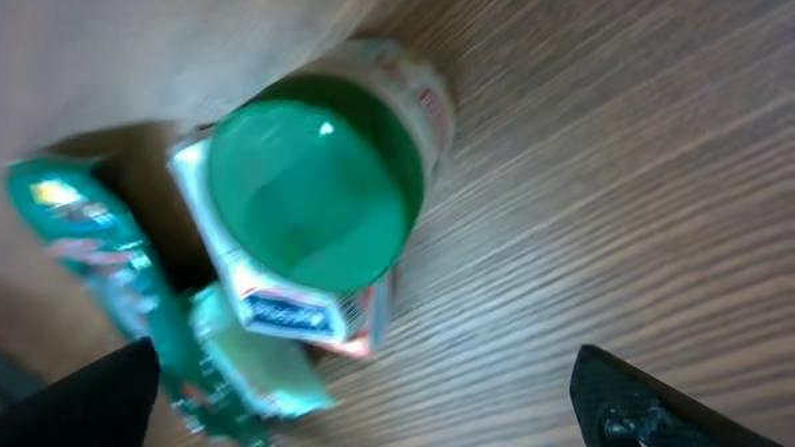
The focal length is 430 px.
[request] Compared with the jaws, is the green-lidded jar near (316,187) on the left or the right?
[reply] left
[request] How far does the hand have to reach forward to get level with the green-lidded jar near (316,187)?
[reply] ~4 centimetres
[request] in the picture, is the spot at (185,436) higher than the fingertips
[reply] no
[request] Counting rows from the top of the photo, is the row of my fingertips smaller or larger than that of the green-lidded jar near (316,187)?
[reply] larger
